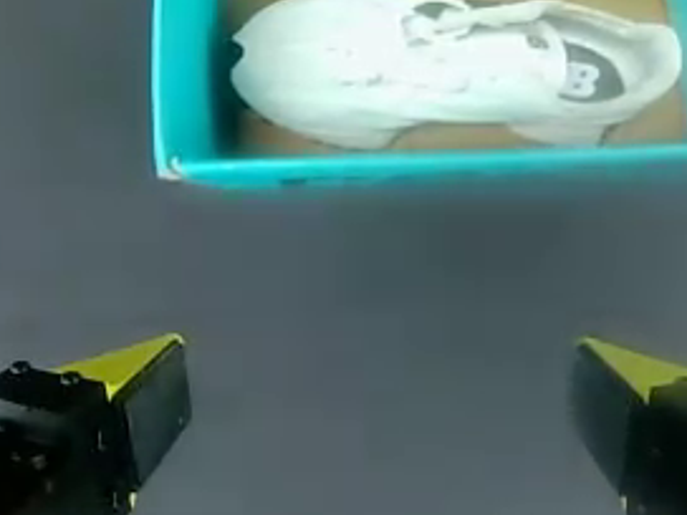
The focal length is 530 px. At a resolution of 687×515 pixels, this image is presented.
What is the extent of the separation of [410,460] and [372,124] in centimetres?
26.4

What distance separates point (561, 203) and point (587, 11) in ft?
0.518

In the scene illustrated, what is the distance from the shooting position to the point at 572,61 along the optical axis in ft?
1.067

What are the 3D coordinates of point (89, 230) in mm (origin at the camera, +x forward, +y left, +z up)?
(367, 189, 13)

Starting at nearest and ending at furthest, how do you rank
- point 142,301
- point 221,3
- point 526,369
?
point 221,3, point 142,301, point 526,369

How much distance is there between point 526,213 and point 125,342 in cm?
31.9

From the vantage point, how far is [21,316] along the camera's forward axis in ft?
1.212

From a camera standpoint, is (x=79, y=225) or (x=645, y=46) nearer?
(x=645, y=46)

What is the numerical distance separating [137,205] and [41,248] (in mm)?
89

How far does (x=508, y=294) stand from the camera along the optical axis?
0.397 meters

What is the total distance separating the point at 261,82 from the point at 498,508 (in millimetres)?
392

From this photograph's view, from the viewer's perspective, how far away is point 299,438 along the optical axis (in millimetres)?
396

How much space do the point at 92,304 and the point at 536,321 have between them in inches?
13.41

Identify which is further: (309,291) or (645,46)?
(309,291)

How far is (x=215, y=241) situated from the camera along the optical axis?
37.5 centimetres

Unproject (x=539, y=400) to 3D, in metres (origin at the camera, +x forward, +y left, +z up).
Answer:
(0.410, -0.157, -0.123)

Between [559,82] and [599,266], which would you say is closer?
[559,82]

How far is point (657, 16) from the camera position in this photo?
1.232 ft

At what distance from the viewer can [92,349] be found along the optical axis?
37.6 cm

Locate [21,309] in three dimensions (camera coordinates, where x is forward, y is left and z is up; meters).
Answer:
(0.368, 0.254, -0.052)

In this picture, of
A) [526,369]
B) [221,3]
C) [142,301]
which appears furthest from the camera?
[526,369]

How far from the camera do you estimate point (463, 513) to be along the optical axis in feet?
1.367

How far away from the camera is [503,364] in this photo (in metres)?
0.404
